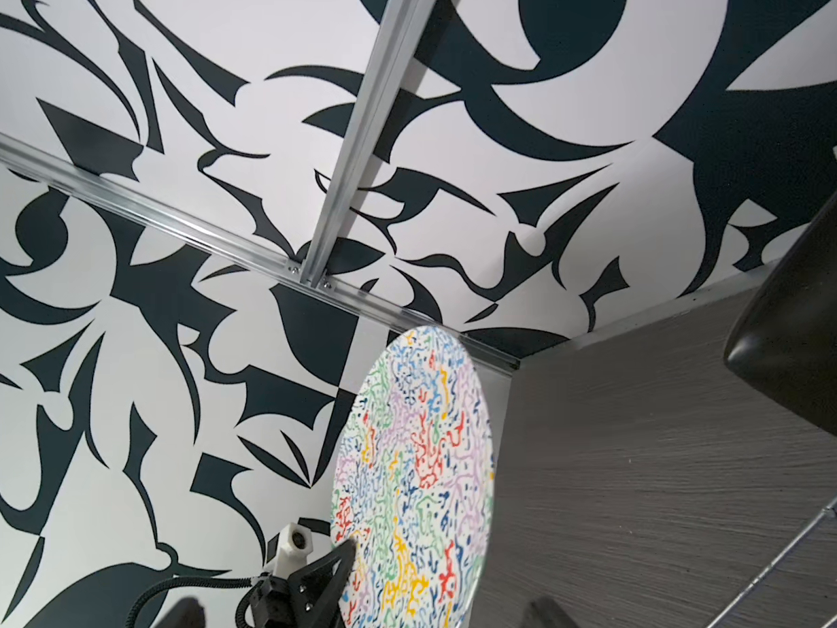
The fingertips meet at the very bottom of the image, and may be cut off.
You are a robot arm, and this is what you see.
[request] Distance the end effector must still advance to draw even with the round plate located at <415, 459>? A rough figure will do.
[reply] 23 cm
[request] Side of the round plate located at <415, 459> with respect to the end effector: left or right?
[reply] Right
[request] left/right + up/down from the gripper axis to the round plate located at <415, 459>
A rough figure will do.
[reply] Right: 4 cm and down: 14 cm
